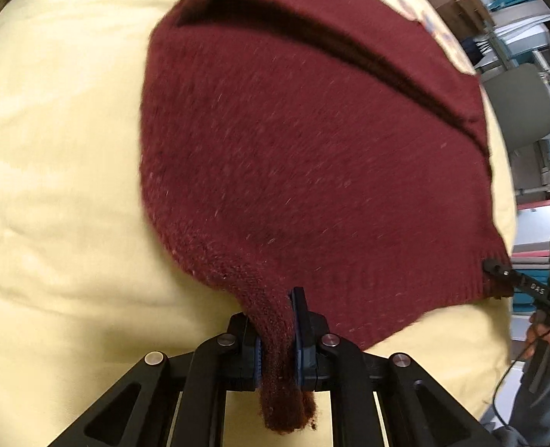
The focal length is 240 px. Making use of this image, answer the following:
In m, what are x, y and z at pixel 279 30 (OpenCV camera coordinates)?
(0.003, -0.135, 0.126)

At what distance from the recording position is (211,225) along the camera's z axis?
113mm

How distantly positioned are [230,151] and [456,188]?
20.5cm

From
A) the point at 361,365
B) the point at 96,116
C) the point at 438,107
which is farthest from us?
the point at 438,107

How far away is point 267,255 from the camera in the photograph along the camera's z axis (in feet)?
0.40

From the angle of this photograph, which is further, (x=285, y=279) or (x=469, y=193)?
(x=469, y=193)

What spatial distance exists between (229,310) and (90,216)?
96 mm

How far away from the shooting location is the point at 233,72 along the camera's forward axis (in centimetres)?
11.7

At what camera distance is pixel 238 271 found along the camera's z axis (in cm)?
9.7

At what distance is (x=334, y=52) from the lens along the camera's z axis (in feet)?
0.46

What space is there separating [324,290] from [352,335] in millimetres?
41

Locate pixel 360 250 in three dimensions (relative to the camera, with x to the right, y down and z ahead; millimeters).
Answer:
(52, 16, 138)

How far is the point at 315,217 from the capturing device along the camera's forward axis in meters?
0.13

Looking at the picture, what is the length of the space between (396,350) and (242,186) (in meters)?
0.17

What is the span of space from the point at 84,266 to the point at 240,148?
0.11 m

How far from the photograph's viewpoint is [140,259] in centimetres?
11.2

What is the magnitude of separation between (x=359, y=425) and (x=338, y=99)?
16.6cm

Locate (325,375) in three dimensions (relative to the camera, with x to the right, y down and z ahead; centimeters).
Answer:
(1.6, 4.7, 6.2)

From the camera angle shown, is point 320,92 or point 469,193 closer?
point 320,92

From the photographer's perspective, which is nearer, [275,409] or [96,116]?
[275,409]

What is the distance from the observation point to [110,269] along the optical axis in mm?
105

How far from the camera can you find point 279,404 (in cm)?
8.2

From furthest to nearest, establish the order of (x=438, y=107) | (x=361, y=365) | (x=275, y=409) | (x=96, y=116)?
(x=438, y=107)
(x=96, y=116)
(x=275, y=409)
(x=361, y=365)
